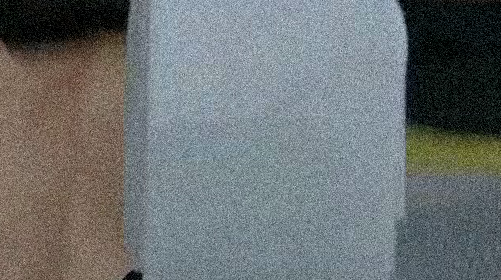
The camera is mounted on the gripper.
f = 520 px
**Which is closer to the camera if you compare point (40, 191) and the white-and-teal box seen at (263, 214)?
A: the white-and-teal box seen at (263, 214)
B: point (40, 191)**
A

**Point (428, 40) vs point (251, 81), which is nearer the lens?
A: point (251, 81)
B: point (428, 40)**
A

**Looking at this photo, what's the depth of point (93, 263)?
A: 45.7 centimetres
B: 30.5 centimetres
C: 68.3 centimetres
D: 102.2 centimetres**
B

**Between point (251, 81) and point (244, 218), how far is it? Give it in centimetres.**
1.7 centimetres

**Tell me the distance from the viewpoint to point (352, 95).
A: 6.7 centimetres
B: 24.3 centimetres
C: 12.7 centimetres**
A

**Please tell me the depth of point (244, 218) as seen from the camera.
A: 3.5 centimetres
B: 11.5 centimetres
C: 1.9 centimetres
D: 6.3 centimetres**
D

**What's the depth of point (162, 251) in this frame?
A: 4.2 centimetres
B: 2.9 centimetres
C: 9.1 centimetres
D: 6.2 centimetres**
D

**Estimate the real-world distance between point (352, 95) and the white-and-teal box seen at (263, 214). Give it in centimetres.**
1.8 centimetres

